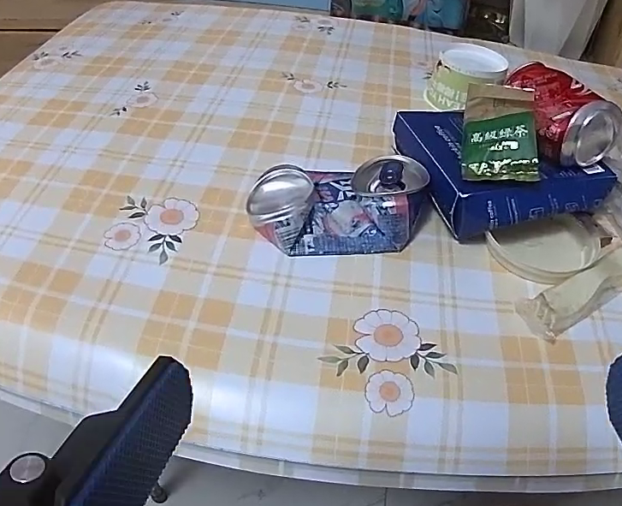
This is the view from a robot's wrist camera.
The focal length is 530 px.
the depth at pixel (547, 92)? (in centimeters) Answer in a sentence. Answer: Looking through the camera, pixel (547, 92) is about 39.1 centimeters away.
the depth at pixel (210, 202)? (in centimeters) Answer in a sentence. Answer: Looking through the camera, pixel (210, 202) is about 38.4 centimeters away.
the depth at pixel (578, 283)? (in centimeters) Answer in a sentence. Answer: Looking through the camera, pixel (578, 283) is about 32.0 centimeters away.
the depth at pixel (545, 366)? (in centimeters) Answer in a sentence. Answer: Looking through the camera, pixel (545, 366) is about 29.1 centimeters away.
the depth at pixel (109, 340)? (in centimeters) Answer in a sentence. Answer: Looking through the camera, pixel (109, 340) is about 29.2 centimeters away.
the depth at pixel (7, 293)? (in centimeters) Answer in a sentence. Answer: Looking through the camera, pixel (7, 293) is about 30.8 centimeters away.
